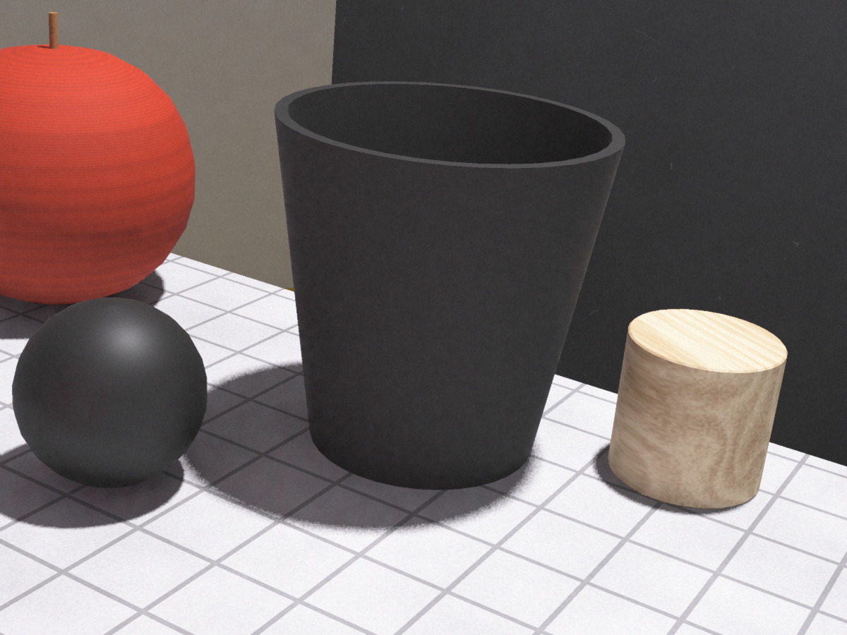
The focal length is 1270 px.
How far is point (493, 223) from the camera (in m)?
0.266
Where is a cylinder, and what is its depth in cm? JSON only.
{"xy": [695, 408], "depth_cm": 29.3}
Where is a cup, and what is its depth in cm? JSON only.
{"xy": [436, 268], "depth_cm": 27.0}
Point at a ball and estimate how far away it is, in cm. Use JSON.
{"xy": [109, 392], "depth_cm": 26.5}
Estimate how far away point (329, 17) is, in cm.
275.8
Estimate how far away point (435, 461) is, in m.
0.296
